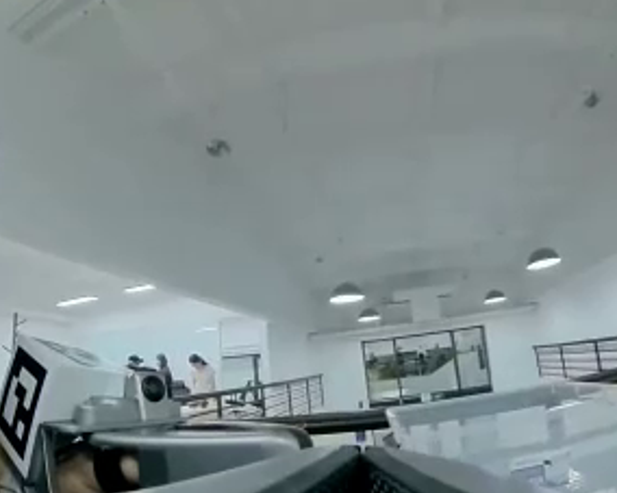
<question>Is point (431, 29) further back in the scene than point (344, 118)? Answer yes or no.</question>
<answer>No</answer>
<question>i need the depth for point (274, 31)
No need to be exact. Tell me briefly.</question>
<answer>The distance between the lens and point (274, 31) is 2.4 m.</answer>
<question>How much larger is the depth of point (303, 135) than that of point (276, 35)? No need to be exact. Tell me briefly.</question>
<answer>The depth gap between point (276, 35) and the farther point (303, 135) is 1.1 m.</answer>
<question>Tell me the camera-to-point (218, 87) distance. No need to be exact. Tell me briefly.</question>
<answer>Point (218, 87) lies at roughly 2.9 m from the camera.</answer>
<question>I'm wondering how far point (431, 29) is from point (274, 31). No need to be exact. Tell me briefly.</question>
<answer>The segment joining point (274, 31) and point (431, 29) has a length of 1.2 m.</answer>
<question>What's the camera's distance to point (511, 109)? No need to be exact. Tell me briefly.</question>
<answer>The distance between the lens and point (511, 109) is 3.0 m.</answer>
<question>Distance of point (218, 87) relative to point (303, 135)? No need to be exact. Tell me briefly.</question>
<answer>The Euclidean distance from point (303, 135) to point (218, 87) measures 1.0 m.</answer>
